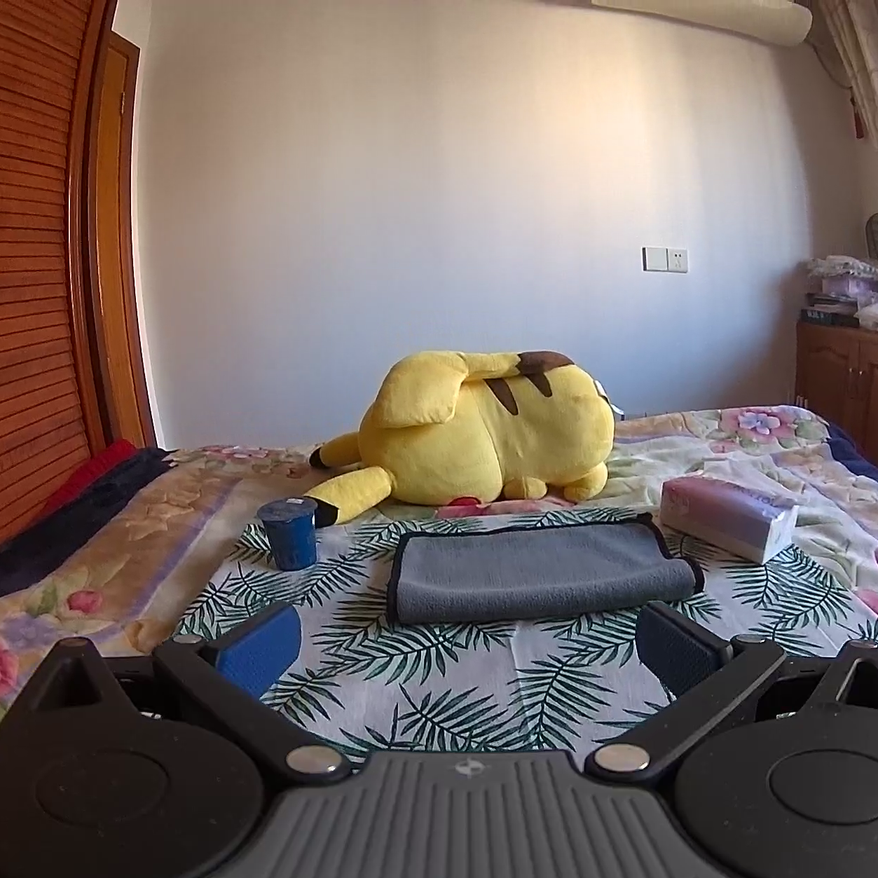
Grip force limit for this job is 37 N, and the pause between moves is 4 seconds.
How long would the blue cup located at column 289, row 535 be if I held it up to a ruler (inches)? Round it.

3 inches

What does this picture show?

A gripper faces a bed where a leaf-patterned cloth holds a blue cup, a folded grey towel and a pink and white pack, with a big yellow plush toy behind them.

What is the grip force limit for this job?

The grip force limit is 37 N.

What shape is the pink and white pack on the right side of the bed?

A rectangular block

Given the tissue pack located at column 726, row 519 and the yellow plush toy located at column 481, row 436, return the one farther from the camera.

The yellow plush toy

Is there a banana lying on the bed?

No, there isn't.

